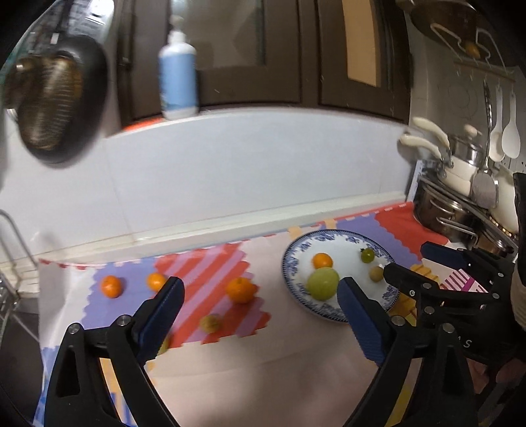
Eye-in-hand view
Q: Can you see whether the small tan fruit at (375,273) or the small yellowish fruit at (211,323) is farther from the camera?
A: the small tan fruit
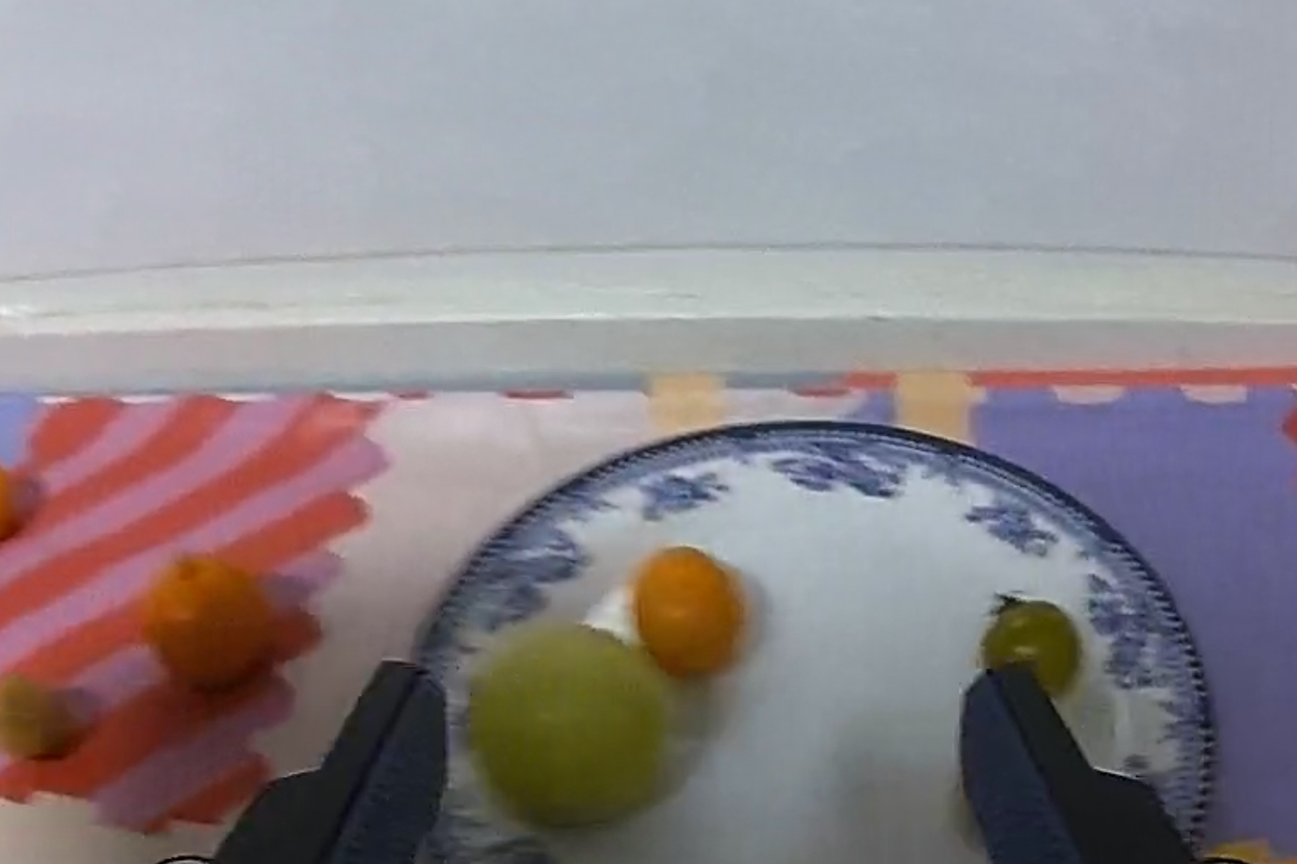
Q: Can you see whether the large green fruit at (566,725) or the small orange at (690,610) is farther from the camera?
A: the small orange
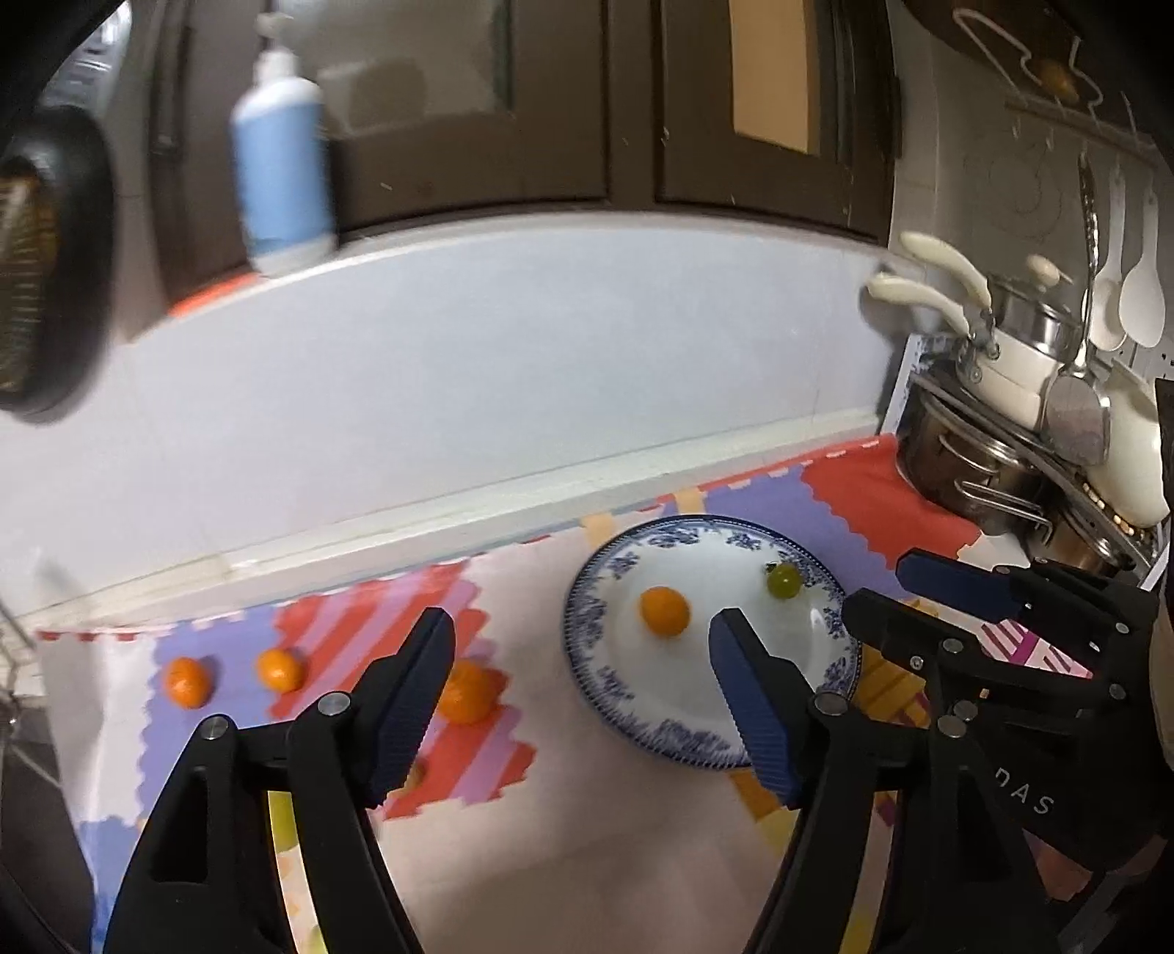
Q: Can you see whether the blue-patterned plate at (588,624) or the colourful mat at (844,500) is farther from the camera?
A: the colourful mat
